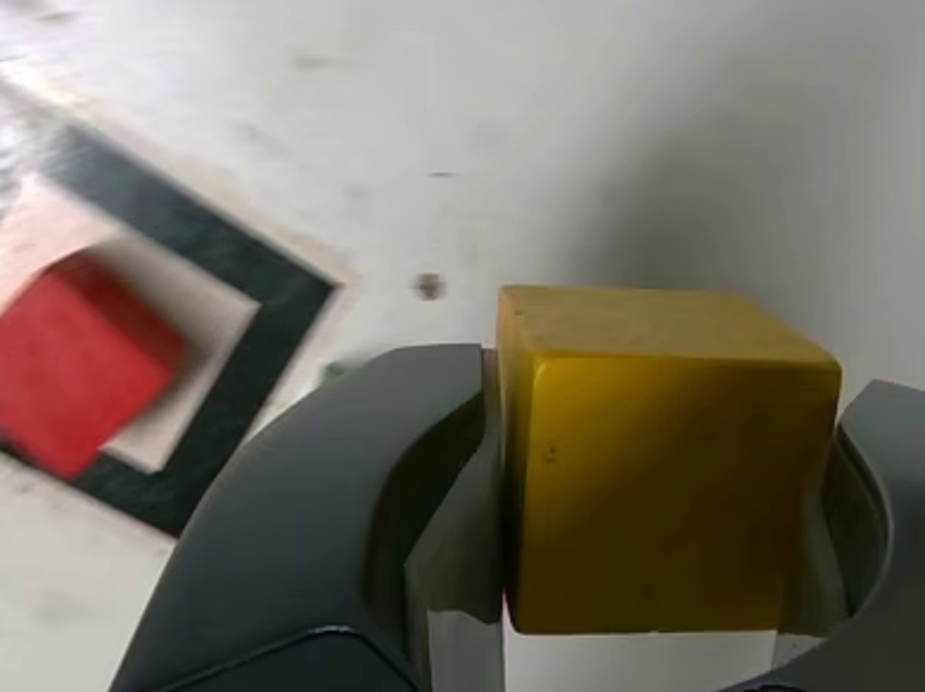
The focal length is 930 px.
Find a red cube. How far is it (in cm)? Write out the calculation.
Location: (55, 361)
Edges: (11, 306), (128, 423)
Size in pixels = √((128 - 11)² + (423 - 306)²) = 165 px
Physical size ≈ 4.0 cm
Depth = focal length × physical size / size in pixels = 930 × 4.0 / 165 = 22.5 cm
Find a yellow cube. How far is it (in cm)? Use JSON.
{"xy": [662, 458], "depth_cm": 10.3}
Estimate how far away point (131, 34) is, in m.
0.246
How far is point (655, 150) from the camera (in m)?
0.278
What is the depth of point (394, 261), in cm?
27.8
